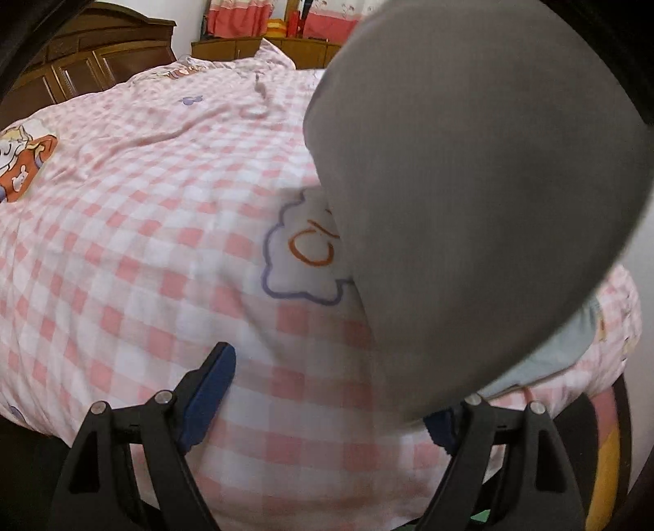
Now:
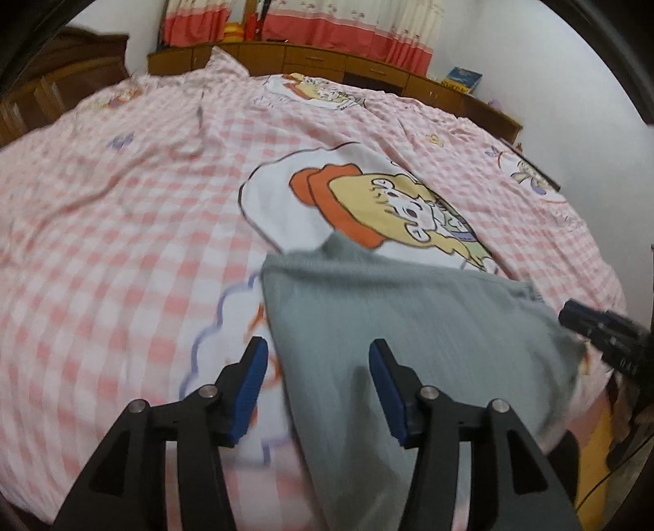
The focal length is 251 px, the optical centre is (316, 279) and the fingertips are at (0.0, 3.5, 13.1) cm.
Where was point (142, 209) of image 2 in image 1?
[219, 145]
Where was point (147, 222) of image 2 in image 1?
[226, 151]
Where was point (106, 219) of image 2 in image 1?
[183, 149]
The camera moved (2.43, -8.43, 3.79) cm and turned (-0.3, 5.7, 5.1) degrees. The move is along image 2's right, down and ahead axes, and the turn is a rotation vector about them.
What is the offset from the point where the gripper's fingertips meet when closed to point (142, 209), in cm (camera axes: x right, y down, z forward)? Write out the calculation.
Same point in image 1: (219, 145)
Lens distortion: too large to triangulate
Estimated depth ≈ 21.7 cm
Right of the camera ≈ -18.9 cm
Down from the camera ≈ -7.6 cm
Offset = (right, down, depth) - fingertips = (-18.9, -7.6, 21.7) - (0.0, 3.5, 13.1) = (-18.9, -11.1, 8.6) cm
Is that point where the fingertips would close? no
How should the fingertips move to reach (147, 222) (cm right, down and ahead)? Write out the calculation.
Same point in image 1: (226, 151)
Lens distortion: too large to triangulate
Estimated depth ≈ 20.5 cm
Right of the camera ≈ -16.9 cm
Down from the camera ≈ -5.7 cm
Offset = (right, down, depth) - fingertips = (-16.9, -5.7, 20.5) - (0.0, 3.5, 13.1) = (-16.9, -9.2, 7.4) cm
Is that point where the fingertips would close? no
